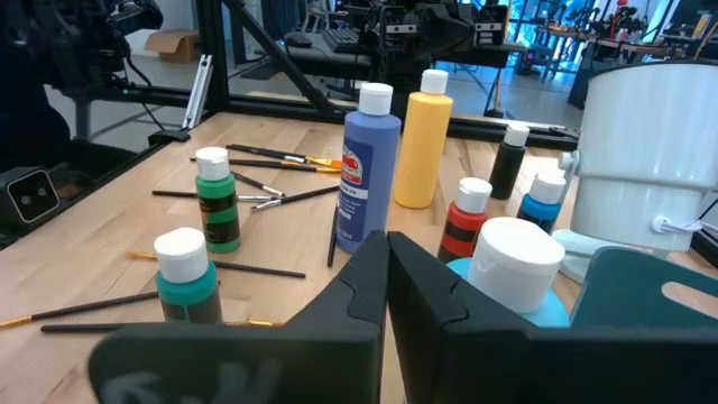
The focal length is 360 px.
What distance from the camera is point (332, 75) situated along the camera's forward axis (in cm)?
110.1

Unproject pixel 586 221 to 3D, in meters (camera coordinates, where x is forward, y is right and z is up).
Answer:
(0.335, 0.214, -0.017)

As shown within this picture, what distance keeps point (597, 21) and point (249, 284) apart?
5414 millimetres

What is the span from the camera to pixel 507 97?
4.433 meters

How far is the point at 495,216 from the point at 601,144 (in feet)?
0.542

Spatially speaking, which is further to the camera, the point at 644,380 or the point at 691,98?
the point at 691,98

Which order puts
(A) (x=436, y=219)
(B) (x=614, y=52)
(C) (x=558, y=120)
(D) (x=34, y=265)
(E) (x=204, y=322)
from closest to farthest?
(E) (x=204, y=322)
(D) (x=34, y=265)
(A) (x=436, y=219)
(C) (x=558, y=120)
(B) (x=614, y=52)

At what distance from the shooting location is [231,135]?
633 millimetres

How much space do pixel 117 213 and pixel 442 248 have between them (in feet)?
1.150

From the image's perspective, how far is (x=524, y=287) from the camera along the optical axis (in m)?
0.116

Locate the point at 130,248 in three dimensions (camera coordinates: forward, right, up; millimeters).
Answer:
(350, -219, -44)

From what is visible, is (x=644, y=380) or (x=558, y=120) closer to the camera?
(x=644, y=380)

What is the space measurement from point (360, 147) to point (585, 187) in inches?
8.44

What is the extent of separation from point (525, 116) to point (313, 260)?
399.7 centimetres

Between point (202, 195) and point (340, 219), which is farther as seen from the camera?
point (340, 219)

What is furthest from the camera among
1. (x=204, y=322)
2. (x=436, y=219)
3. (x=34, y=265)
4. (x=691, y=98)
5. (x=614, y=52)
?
(x=614, y=52)

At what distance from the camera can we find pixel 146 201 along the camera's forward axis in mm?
425

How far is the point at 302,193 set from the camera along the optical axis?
1.524 feet

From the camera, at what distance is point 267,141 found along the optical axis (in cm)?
61.6

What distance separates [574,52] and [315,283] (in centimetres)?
551.2

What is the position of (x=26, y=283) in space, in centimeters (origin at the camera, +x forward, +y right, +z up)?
(30.1, -27.7, -6.7)

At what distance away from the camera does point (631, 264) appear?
264mm

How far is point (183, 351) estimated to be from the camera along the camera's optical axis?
0.035 metres
